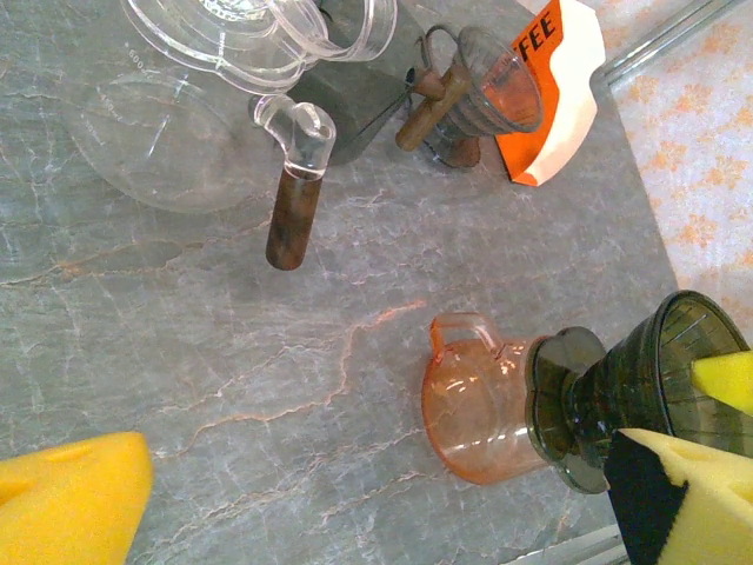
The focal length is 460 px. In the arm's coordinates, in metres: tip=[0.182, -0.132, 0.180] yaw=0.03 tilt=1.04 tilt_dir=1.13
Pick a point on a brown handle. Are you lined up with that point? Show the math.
Brown handle: pixel (297, 200)
Going straight down, the gripper lands at: (161, 477)
Gap right in the image ≈ 0.025 m
Gap up in the image ≈ 0.126 m
Image right, in the arm's axes = (cos(yaw), sin(yaw)) = (cos(0.03), sin(0.03)) = (1.000, 0.030)
Image up, in the arm's axes = (-sin(yaw), cos(yaw)) = (-0.030, 1.000)
Move = gap right × image right + gap up × image up = 0.025 × (1.000, 0.030) + 0.126 × (-0.030, 1.000) = (0.021, 0.127) m
New position = tip + move = (0.182, -0.132) + (0.021, 0.127) = (0.203, -0.005) m
Length of the move = √(0.021² + 0.127²) = 0.129 m
Lined up (within 0.02 m)? 0.129 ≥ 0.02, so no
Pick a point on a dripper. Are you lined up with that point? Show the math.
Dripper: pixel (571, 393)
Going straight down, the gripper lands at: (161, 477)
Gap right in the image ≈ 0.178 m
Gap up in the image ≈ 0.043 m
Image right, in the arm's axes = (cos(yaw), sin(yaw)) = (cos(0.03), sin(0.03)) = (1.000, 0.030)
Image up, in the arm's axes = (-sin(yaw), cos(yaw)) = (-0.030, 1.000)
Move = gap right × image right + gap up × image up = 0.178 × (1.000, 0.030) + 0.043 × (-0.030, 1.000) = (0.177, 0.048) m
New position = tip + move = (0.182, -0.132) + (0.177, 0.048) = (0.359, -0.084) m
Length of the move = √(0.177² + 0.048²) = 0.183 m
Lined up (within 0.02 m)? 0.183 ≥ 0.02, so no
